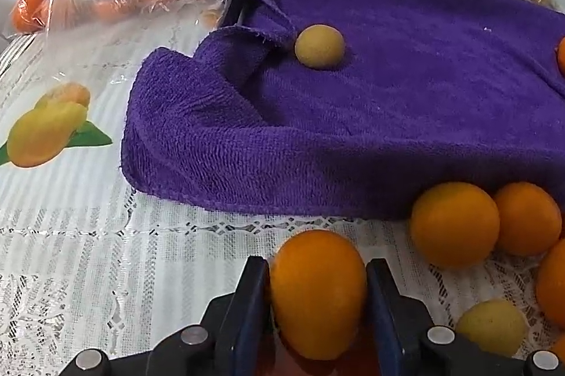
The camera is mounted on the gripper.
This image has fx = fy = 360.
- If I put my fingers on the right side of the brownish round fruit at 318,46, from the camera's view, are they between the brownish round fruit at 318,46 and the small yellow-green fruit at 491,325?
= yes
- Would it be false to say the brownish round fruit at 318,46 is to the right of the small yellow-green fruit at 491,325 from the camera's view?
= yes
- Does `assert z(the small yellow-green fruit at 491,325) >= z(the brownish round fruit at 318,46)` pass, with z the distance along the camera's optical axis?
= no
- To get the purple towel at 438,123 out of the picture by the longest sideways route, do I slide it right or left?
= left
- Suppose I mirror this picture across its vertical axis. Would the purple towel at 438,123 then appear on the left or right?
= left
